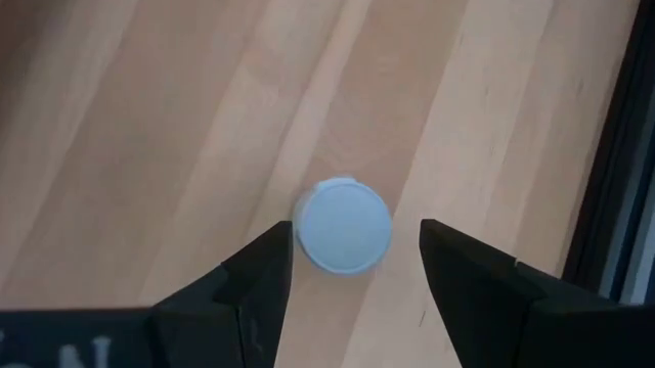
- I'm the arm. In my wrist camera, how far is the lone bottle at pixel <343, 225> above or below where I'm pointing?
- 1.2 centimeters up
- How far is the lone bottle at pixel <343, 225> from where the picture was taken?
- 9.4 centimeters
